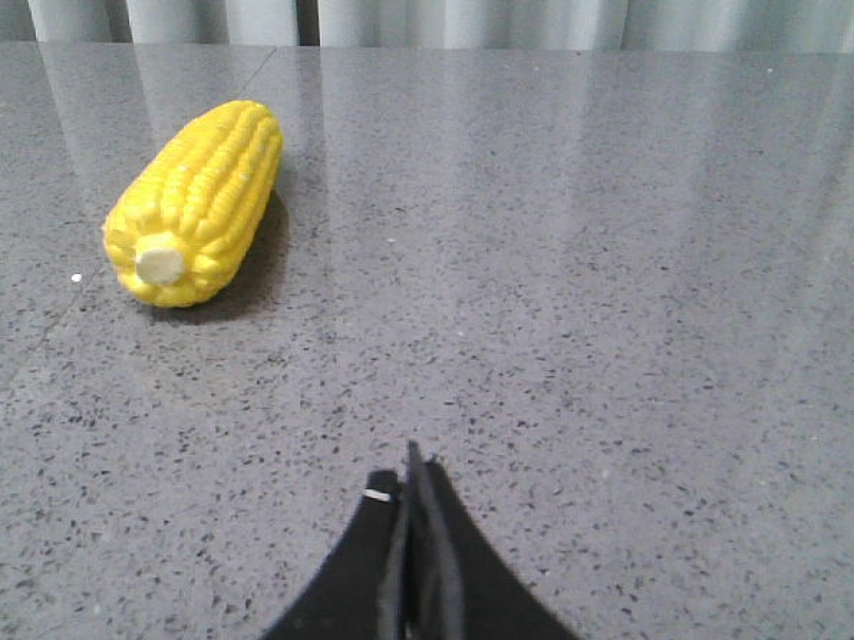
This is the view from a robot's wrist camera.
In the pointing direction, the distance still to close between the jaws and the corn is 14.0 cm.
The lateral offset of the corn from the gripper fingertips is 7.8 cm left.
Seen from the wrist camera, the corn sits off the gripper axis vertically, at 1.8 cm up.
